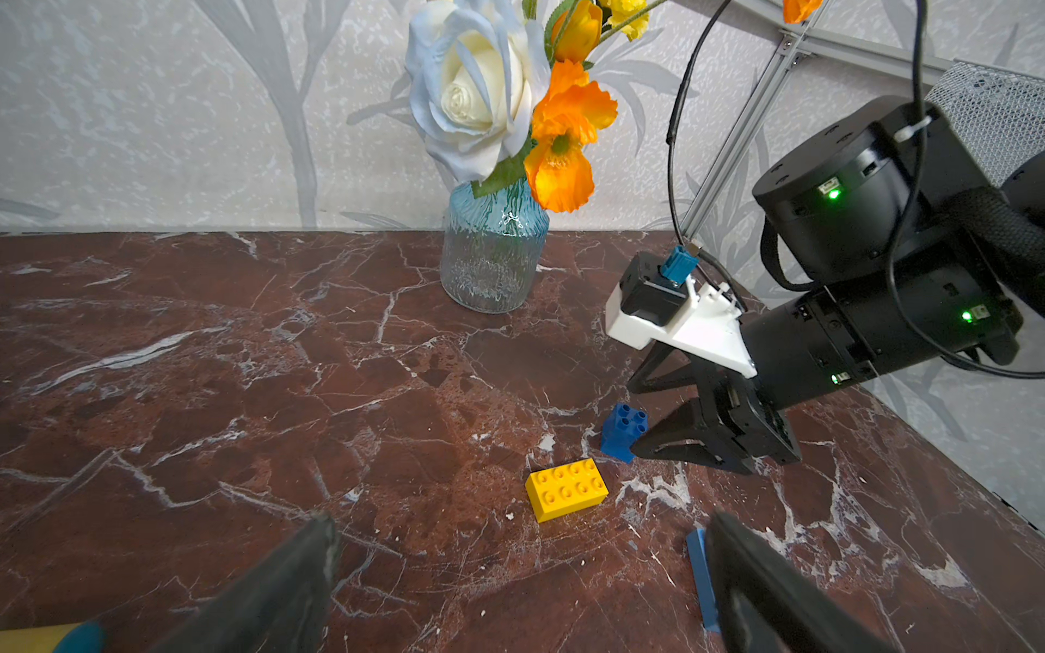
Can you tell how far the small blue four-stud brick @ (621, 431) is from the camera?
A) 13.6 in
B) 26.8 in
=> A
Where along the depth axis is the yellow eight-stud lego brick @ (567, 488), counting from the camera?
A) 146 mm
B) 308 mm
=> B
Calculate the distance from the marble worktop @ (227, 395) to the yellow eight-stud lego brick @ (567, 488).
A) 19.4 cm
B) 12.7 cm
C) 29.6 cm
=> C
